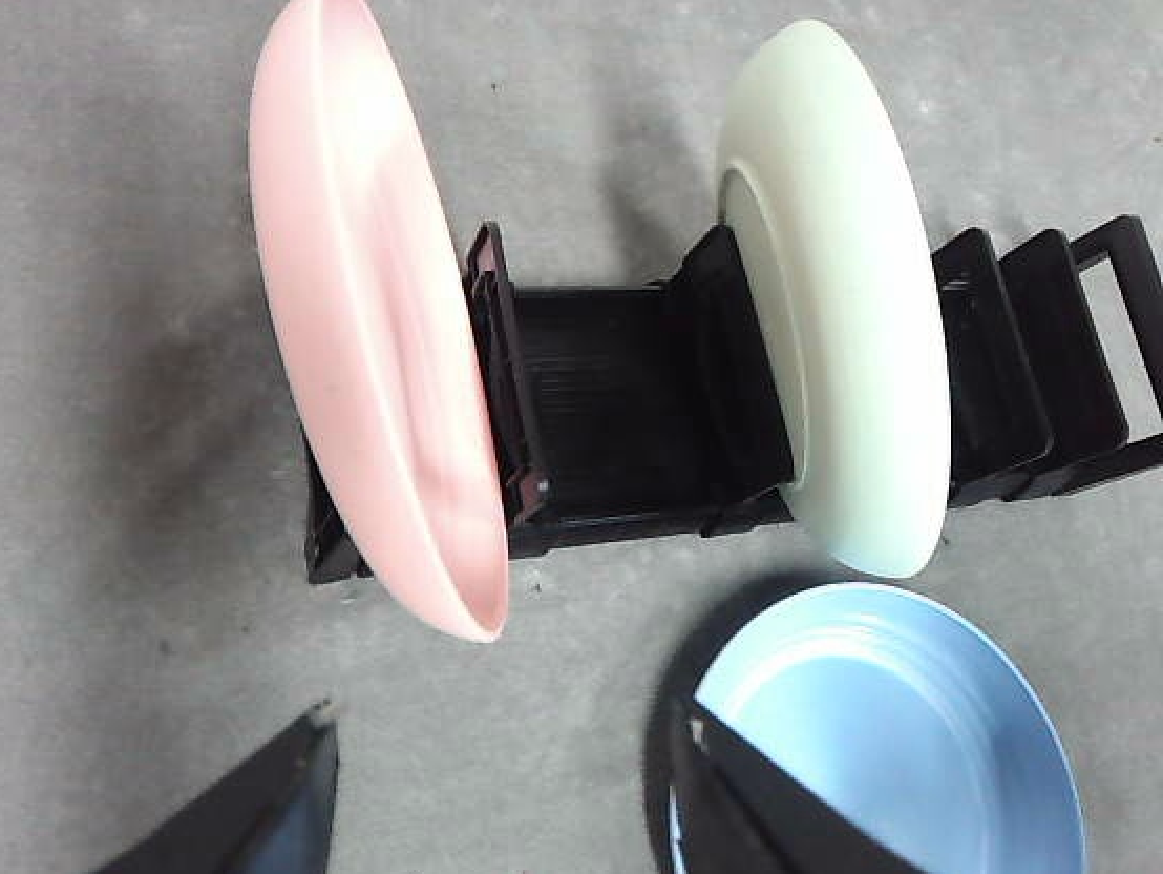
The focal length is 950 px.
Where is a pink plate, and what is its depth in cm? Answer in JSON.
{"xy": [349, 217], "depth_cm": 21.2}
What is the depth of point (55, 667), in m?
0.33
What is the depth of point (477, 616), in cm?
25.7
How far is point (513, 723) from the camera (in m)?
0.38
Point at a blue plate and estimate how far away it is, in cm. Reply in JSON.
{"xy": [861, 688], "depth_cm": 42.8}
